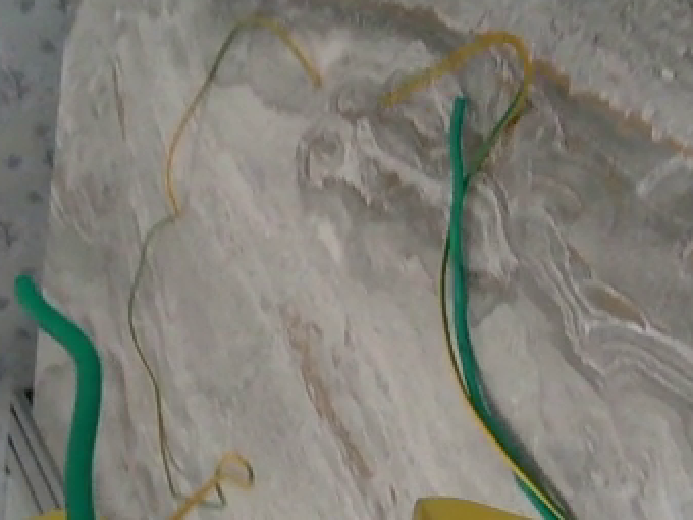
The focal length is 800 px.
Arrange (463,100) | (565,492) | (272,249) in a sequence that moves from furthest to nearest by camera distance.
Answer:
(272,249), (463,100), (565,492)

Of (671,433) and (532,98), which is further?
(532,98)

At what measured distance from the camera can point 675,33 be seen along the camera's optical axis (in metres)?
0.168

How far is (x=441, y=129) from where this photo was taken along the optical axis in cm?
22.2

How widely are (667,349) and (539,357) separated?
1.31 inches

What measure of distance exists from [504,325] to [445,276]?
2.4cm

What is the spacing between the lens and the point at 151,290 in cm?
38.9

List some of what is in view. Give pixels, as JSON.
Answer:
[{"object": "green cable", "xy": [82, 427]}, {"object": "thin orange cable", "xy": [168, 186]}]

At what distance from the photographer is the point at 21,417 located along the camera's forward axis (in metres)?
0.614

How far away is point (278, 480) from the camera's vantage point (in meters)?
0.295

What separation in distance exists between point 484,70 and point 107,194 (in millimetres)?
288

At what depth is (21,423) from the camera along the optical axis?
613 millimetres

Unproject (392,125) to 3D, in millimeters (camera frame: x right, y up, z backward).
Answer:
(13, 40, -239)

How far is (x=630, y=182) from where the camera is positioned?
177 mm

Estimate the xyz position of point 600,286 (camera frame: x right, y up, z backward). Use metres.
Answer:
(0.055, -0.006, -0.183)

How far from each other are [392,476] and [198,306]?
13.7cm

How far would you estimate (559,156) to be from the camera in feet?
0.627

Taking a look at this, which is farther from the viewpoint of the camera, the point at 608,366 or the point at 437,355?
the point at 437,355
